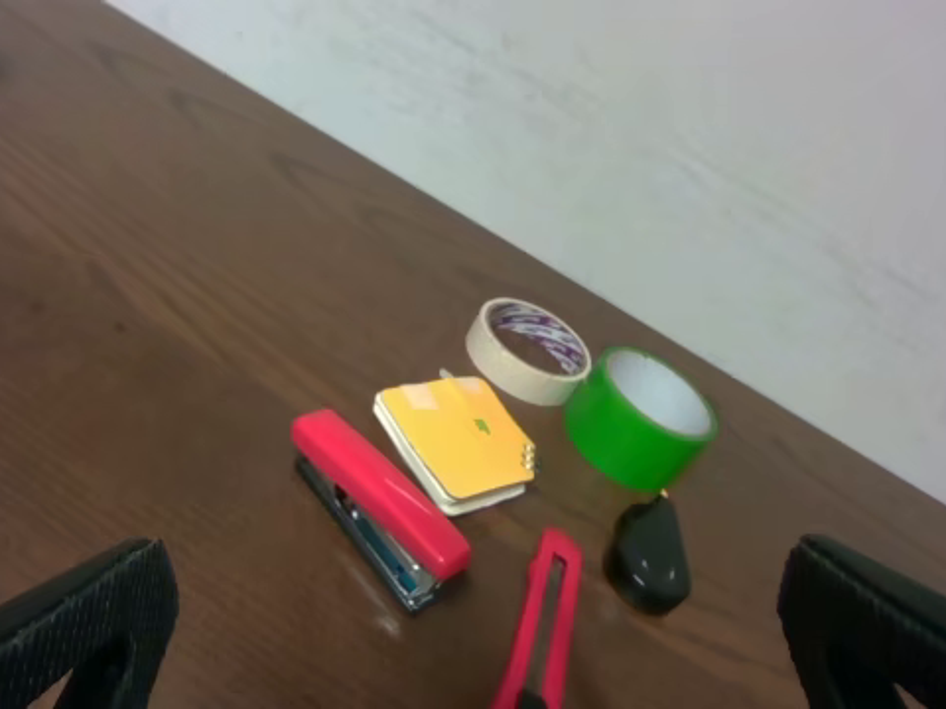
Question: Would the robot find the tape roll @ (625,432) too wide for its fingers, which open to 12 cm? Yes or no?
Answer: No

Question: Keeping the camera still, which direction would the tape roll have to move to be centred left-to-right in the image? Answer left or right.
Answer: Left

